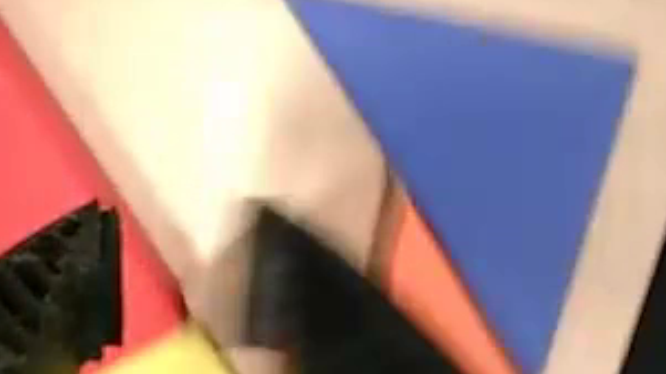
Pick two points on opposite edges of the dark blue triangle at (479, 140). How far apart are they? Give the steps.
Real span ≈ 3.6 cm
Edge pixels: (404, 187), (617, 55)
Span in the image = √((617 - 404)² + (187 - 55)²) = 251 px
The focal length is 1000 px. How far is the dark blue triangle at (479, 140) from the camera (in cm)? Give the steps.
Distance from the camera = focal length × real span / span in the image = 1000 × 3.6 / 251 = 14.3 cm
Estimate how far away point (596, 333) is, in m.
0.157
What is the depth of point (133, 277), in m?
0.156
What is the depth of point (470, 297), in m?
0.155
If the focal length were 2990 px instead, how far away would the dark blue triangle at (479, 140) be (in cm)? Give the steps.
Distance from the camera = focal length × real span / span in the image = 2990 × 3.6 / 251 = 42.9 cm
